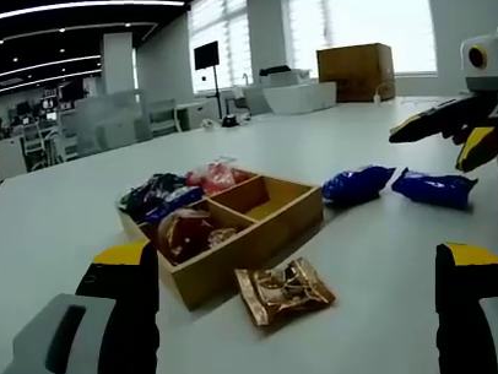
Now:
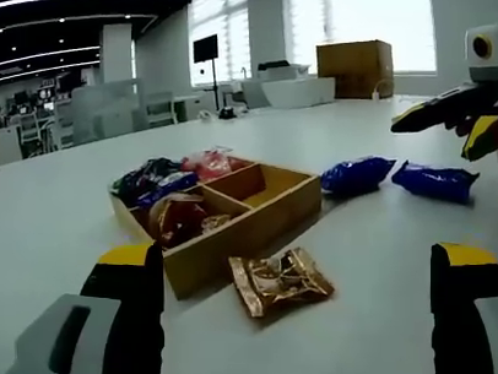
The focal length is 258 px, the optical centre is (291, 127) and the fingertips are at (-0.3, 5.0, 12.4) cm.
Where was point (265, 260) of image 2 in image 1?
[270, 271]
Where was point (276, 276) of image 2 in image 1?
[280, 286]
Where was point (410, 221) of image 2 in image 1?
[410, 228]
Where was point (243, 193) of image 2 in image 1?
[247, 205]
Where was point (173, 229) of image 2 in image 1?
[182, 244]
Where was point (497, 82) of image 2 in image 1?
[492, 92]
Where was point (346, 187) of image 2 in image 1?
[347, 196]
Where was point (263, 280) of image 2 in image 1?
[267, 290]
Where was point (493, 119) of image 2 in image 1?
[488, 130]
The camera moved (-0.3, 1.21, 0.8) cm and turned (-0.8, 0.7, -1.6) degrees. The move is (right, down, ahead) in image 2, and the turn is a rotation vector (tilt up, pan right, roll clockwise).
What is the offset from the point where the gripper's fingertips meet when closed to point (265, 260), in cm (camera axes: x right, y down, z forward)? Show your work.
Same point in image 1: (270, 271)
Lens distortion: too large to triangulate
Depth ~ 21.9 cm
Right of the camera ~ -2.4 cm
Down from the camera ~ 12.5 cm
Offset = (right, down, depth) - fingertips = (-2.4, 12.5, 21.9) - (-0.3, 5.0, 12.4) = (-2.1, 7.5, 9.5) cm
If I closed now, would that point be between the fingertips? no
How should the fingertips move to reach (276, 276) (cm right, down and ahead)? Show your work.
Same point in image 1: (280, 286)
Lens distortion: too large to triangulate
Depth ~ 18.0 cm
Right of the camera ~ -1.2 cm
Down from the camera ~ 11.8 cm
Offset = (right, down, depth) - fingertips = (-1.2, 11.8, 18.0) - (-0.3, 5.0, 12.4) = (-0.9, 6.8, 5.6) cm
If I closed now, would that point be between the fingertips? no
